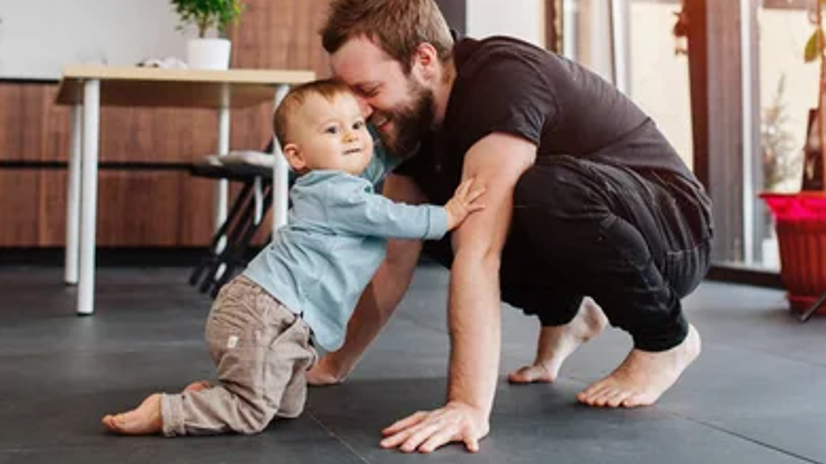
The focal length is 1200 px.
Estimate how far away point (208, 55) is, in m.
4.074
